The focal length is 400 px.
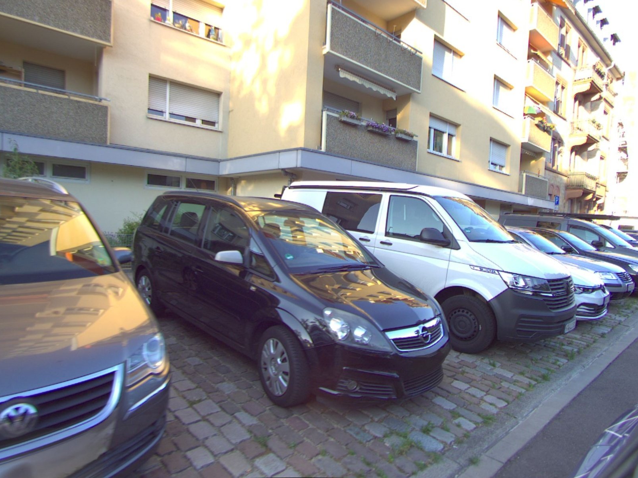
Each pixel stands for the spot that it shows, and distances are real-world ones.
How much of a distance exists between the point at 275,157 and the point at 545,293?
7346 mm

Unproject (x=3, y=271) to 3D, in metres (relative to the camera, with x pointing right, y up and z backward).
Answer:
(-1.89, -0.19, -2.28)

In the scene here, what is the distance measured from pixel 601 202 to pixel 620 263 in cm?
2865

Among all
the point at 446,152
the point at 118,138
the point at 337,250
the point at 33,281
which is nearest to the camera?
the point at 33,281

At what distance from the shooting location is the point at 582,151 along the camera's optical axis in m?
28.5

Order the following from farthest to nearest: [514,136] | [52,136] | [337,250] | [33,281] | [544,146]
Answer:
[544,146]
[514,136]
[52,136]
[337,250]
[33,281]

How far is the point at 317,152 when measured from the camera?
9.96m

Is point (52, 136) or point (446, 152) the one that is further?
point (446, 152)

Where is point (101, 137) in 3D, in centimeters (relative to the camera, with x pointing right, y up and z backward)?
(-592, 266, -1047)

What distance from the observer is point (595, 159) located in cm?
2975

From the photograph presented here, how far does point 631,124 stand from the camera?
110 ft

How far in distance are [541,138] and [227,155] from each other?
17.2m

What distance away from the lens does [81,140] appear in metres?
9.89

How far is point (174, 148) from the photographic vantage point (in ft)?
40.0

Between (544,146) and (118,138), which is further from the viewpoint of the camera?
(544,146)

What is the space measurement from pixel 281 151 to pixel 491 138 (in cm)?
1209

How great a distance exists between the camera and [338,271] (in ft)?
11.4

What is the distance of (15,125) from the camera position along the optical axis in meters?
9.25

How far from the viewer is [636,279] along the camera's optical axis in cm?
812

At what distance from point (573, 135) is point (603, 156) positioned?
16.3 feet

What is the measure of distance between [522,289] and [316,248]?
89.9 inches

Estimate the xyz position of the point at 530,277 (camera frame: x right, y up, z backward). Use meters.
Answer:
(2.29, -0.40, -4.44)

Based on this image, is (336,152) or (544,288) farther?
(336,152)
